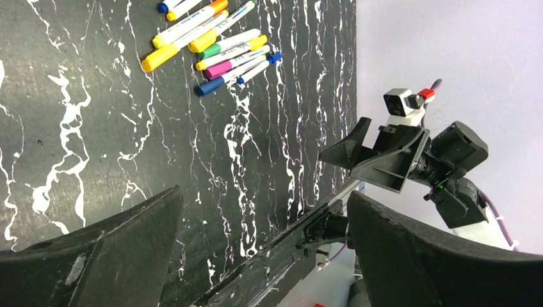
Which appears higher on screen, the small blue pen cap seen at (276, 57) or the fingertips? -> The small blue pen cap seen at (276, 57).
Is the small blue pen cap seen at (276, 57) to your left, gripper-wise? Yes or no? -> No.
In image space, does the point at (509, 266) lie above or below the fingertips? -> Below.
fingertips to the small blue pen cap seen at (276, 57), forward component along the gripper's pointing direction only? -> About 315 millimetres.
